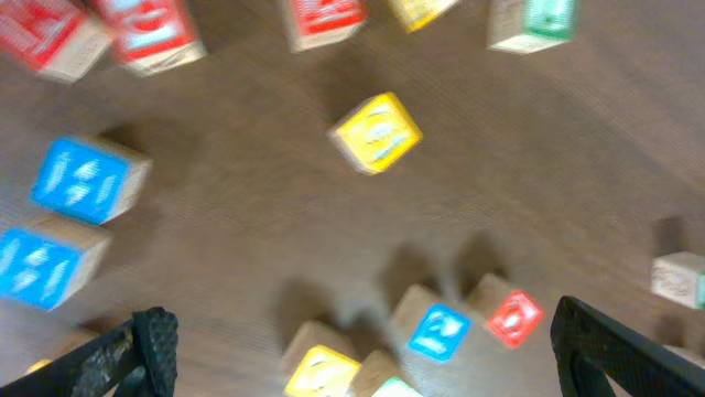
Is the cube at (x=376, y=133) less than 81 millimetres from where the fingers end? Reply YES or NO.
NO
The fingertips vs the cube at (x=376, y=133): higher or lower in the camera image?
lower
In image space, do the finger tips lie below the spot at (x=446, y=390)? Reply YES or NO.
NO
